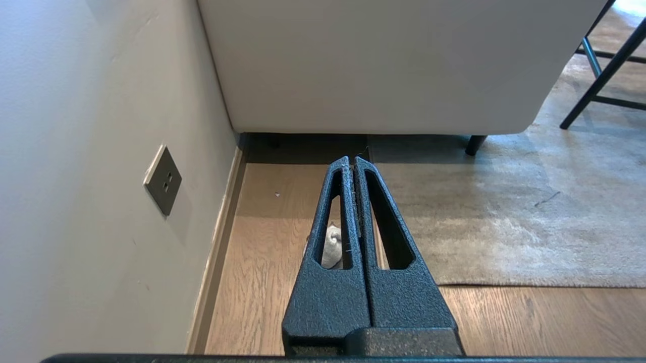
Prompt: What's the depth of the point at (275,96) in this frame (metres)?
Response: 0.835 metres

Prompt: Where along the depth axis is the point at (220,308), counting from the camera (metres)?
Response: 0.762 metres

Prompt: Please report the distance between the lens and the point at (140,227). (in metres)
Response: 0.474 metres

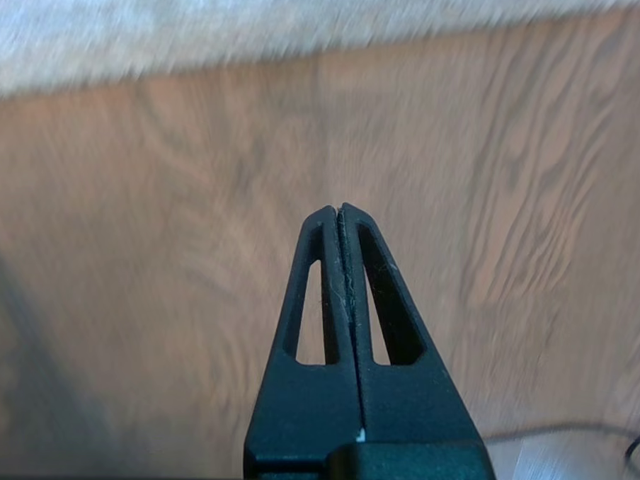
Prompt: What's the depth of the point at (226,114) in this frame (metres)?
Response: 0.313 metres

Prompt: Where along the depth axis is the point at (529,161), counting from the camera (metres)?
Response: 0.393 metres

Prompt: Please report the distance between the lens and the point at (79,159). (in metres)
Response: 0.305 metres

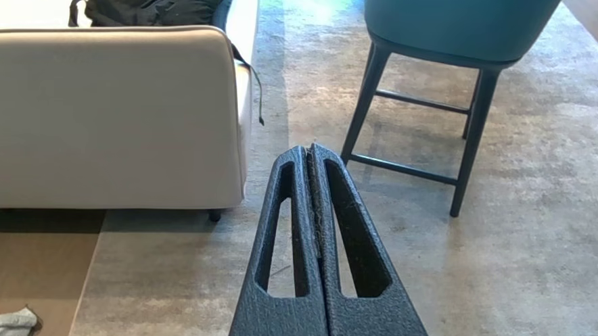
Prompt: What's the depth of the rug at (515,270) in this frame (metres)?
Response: 1.243 metres

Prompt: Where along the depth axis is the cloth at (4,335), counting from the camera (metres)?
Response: 0.975 metres

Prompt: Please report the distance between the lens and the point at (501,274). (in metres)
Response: 1.230 metres

